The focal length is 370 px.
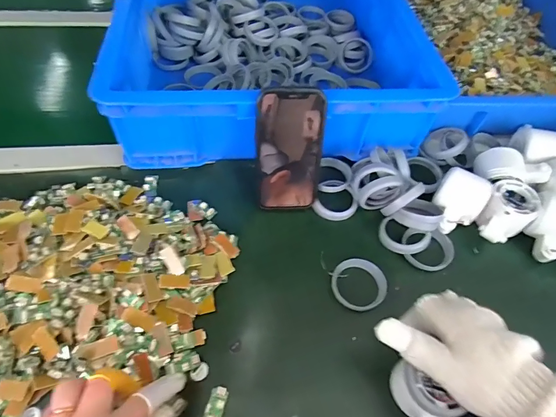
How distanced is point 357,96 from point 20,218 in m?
0.419

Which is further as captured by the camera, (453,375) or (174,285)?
(174,285)

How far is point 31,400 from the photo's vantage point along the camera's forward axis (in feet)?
1.084

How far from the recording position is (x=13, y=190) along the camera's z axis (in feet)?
1.555

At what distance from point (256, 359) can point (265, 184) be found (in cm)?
20.0

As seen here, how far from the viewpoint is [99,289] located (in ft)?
1.214

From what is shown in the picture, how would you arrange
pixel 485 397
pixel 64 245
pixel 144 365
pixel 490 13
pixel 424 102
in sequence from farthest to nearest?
pixel 490 13, pixel 424 102, pixel 64 245, pixel 144 365, pixel 485 397

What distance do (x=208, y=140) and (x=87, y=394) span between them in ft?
1.003

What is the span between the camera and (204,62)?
0.623 m

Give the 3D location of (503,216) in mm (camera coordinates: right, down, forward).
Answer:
(268, 10, 440)

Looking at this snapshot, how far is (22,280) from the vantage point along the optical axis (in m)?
0.375

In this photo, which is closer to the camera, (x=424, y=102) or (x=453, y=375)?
(x=453, y=375)

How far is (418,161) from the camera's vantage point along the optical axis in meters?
0.527

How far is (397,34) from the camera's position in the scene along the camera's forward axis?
21.63 inches

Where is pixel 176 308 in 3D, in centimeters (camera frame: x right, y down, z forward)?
(-10.6, 10.4, 38.4)

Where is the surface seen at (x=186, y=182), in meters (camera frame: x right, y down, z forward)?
(-0.122, -0.035, 0.492)

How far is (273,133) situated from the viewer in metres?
0.420

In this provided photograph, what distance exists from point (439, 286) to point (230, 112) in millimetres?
314

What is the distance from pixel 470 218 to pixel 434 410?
231mm

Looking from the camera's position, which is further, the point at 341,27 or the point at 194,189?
the point at 341,27

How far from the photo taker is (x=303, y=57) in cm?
64.1

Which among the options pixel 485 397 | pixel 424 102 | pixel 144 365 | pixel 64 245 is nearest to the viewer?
pixel 485 397

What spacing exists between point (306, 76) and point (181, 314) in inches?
16.66
